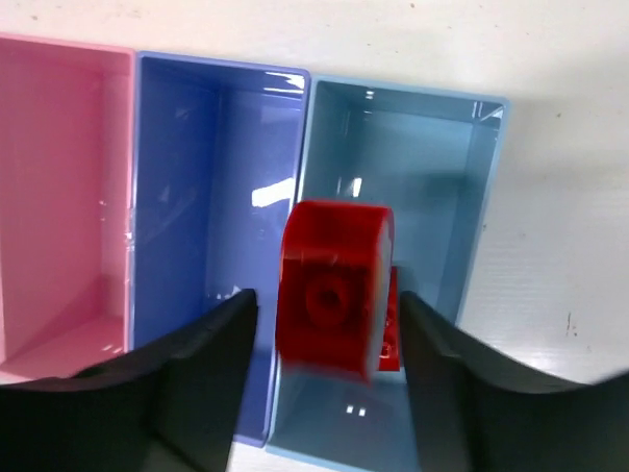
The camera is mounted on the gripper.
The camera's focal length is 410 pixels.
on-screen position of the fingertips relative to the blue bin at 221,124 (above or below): below
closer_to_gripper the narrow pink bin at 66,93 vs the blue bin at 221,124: the blue bin
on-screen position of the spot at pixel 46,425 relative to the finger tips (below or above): below
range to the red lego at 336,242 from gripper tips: 2.7 cm
